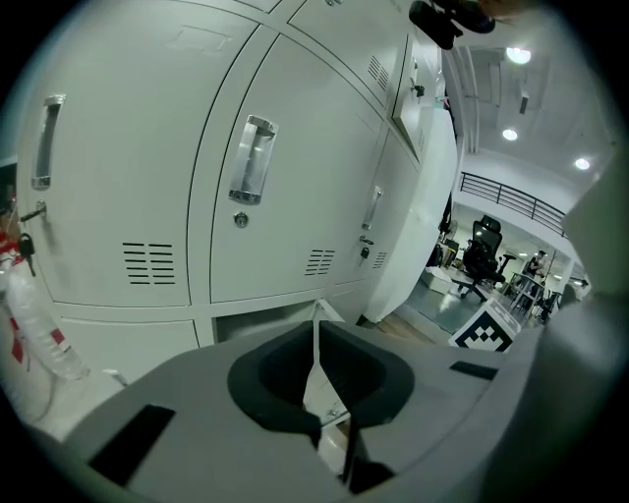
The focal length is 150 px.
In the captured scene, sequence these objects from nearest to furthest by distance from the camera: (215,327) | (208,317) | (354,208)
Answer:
(208,317)
(215,327)
(354,208)

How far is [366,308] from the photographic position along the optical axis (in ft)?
2.19

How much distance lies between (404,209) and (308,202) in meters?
0.45

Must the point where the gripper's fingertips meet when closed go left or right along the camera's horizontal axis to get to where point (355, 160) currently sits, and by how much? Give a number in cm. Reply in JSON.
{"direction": "right", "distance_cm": 7.8}

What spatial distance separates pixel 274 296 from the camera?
29.9 centimetres

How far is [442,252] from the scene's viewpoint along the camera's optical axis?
200.8 centimetres

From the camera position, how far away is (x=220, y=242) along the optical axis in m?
0.20

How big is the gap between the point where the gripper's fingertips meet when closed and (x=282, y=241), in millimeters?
178

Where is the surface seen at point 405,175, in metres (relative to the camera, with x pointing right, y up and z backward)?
(0.309, 0.259, -0.430)

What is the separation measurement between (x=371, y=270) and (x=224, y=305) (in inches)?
18.89

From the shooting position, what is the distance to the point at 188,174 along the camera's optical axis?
13.7 centimetres

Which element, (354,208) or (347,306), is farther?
(347,306)

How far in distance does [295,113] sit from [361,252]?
0.38 meters

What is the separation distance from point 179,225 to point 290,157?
7.31 inches

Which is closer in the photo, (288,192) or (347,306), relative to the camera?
(288,192)

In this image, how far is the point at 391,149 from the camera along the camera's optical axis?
340 millimetres

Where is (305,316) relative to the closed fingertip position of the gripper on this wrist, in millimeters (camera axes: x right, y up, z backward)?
(-38, -146, -313)

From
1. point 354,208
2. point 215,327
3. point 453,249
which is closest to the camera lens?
point 215,327

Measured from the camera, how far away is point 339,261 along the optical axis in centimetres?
38.6

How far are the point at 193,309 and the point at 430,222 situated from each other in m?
0.90

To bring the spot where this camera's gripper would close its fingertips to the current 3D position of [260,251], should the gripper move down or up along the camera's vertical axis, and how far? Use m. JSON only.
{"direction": "up", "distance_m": 0.053}

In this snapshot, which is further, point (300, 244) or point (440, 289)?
point (440, 289)

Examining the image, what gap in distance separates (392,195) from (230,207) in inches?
17.74

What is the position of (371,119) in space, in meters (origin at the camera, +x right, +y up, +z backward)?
(0.126, 0.298, -0.258)

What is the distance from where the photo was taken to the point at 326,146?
232 mm

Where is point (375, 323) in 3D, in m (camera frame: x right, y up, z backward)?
(0.363, -0.437, -0.799)

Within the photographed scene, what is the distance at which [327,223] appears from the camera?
30.8 centimetres
